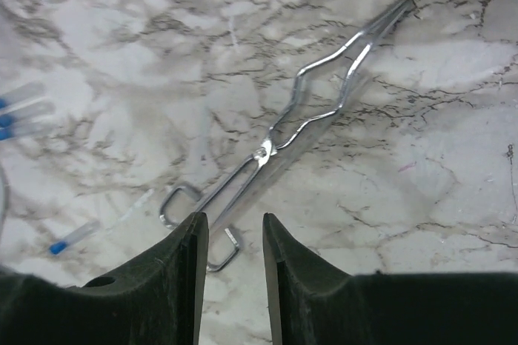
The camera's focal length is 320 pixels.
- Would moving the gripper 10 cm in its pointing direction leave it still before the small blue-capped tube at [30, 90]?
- yes
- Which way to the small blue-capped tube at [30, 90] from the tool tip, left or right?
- The small blue-capped tube at [30, 90] is positioned to the gripper's left.
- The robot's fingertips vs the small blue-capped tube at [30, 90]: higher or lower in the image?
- In the image, the robot's fingertips appear lower than the small blue-capped tube at [30, 90].
